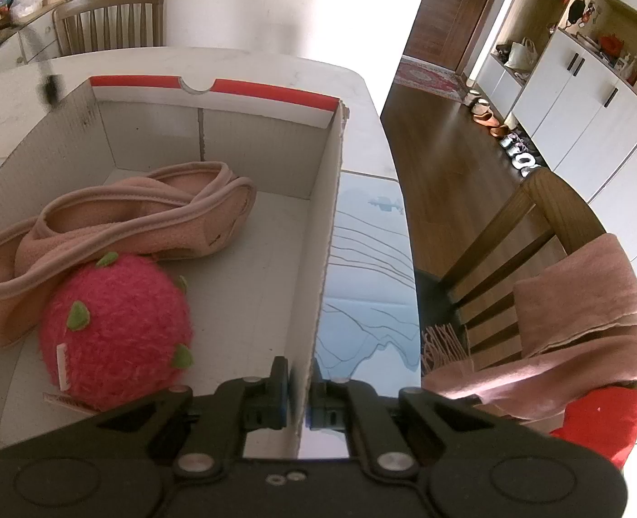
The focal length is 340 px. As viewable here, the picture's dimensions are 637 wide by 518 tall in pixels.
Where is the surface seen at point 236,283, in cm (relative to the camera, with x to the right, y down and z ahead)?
(-6.0, 1.7, 24.2)

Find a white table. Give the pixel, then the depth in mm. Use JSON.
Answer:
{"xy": [363, 125], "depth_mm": 402}

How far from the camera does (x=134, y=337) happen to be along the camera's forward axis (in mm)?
149

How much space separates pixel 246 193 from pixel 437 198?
146.0 cm

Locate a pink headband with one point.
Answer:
[122,220]

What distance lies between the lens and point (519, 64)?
6.409ft

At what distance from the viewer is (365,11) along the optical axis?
0.95m

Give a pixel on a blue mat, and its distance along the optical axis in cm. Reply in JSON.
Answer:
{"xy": [368, 293], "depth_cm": 27.1}

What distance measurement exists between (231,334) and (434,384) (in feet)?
1.45

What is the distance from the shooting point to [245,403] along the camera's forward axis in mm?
85

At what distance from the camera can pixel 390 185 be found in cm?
34.8

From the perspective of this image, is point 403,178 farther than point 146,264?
Yes

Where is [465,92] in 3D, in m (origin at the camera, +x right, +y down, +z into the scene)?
(1.203, -1.379, 2.357)

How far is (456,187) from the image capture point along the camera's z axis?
1.62m

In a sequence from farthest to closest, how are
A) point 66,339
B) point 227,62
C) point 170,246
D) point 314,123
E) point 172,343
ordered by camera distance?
point 227,62, point 314,123, point 170,246, point 172,343, point 66,339

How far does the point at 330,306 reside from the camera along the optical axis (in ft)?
0.84

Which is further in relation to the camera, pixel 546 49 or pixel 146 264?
pixel 546 49

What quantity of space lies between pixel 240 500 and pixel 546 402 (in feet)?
1.64

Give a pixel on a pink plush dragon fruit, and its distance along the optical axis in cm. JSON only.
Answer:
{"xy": [118, 330], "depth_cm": 14.4}

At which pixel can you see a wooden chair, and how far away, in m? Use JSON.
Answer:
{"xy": [531, 229], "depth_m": 1.587}

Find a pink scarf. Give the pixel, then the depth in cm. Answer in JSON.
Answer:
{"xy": [585, 311], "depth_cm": 35.5}

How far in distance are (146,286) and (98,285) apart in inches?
1.07

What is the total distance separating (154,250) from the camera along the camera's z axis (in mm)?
194
